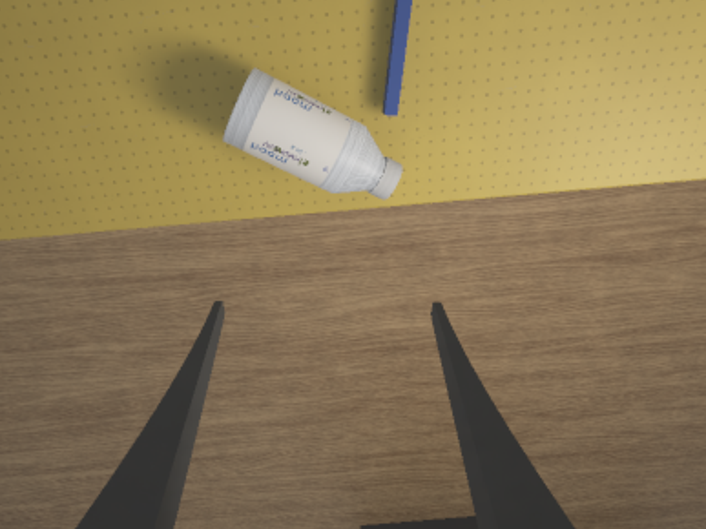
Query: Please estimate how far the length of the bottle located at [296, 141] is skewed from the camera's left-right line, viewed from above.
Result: 29 degrees
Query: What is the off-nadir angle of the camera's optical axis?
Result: 29 degrees
